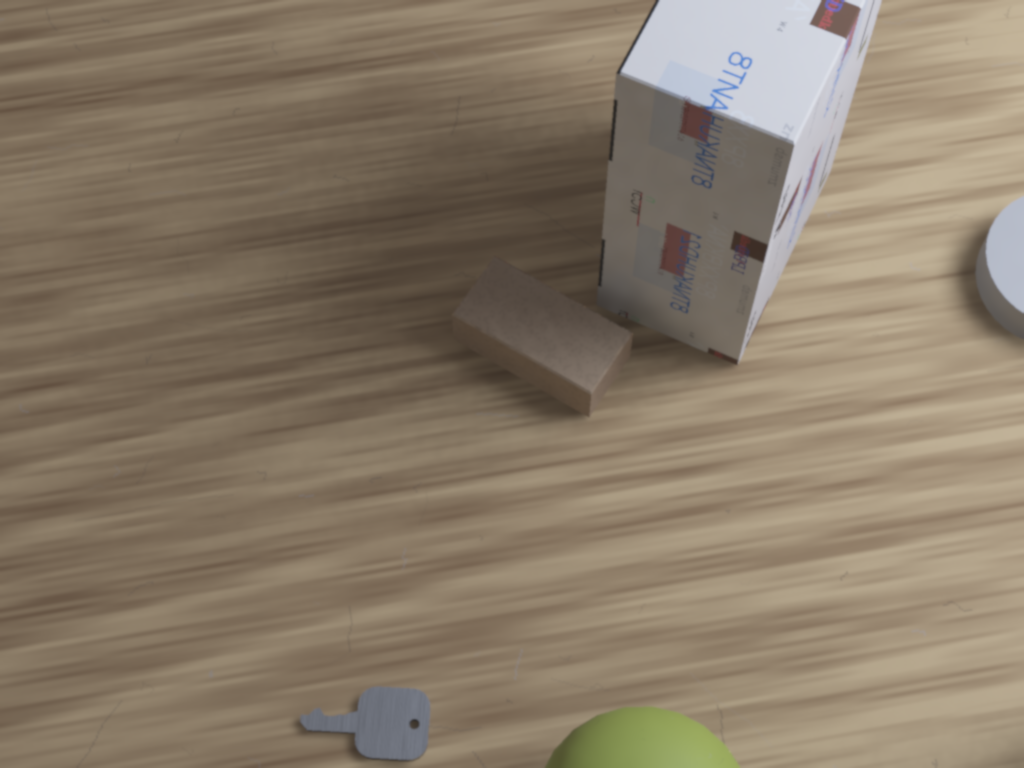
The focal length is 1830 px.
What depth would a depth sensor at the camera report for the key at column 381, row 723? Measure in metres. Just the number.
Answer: 0.687
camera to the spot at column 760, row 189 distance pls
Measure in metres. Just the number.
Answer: 0.626
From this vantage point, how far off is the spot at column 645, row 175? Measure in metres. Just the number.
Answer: 0.653
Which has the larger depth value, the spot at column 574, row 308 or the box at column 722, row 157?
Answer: spot at column 574, row 308
